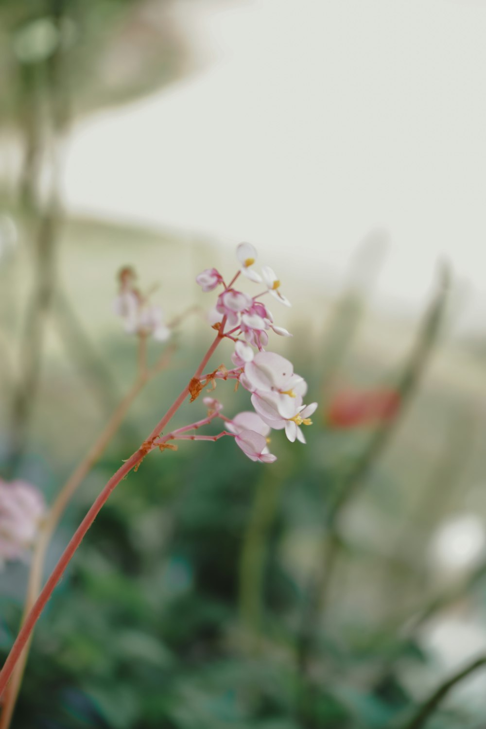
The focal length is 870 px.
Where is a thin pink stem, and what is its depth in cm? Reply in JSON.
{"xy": [187, 428], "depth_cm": 30.8}
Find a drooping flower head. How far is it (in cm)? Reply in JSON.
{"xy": [256, 361], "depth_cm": 29.5}
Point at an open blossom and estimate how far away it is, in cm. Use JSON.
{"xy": [284, 412], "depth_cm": 29.2}
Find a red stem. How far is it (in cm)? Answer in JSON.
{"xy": [203, 437], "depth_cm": 31.6}
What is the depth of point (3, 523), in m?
0.425
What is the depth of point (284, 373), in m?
0.294
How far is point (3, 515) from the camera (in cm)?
42.8
